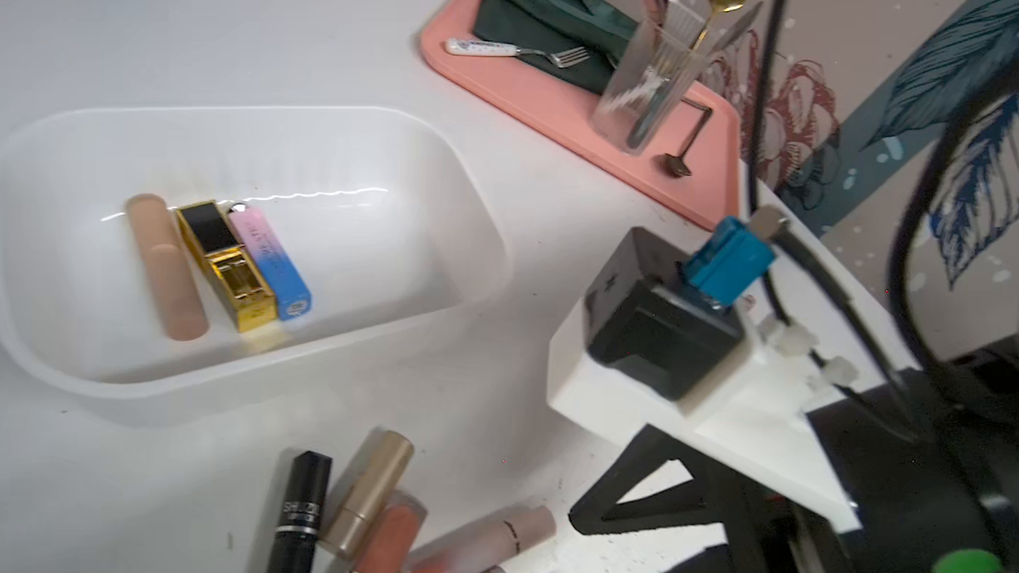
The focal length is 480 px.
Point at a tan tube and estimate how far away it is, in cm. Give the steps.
Location: (152, 222)
Edges: (143, 194), (190, 340)
Span in pixels = √((190 - 143)² + (340 - 194)²) = 153 px
Physical span ≈ 9.1 cm
Depth = focal length × physical span / span in pixels = 480 × 9.1 / 153 = 28.5 cm
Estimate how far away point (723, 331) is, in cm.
11.5
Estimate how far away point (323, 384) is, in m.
0.289
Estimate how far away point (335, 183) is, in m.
0.352
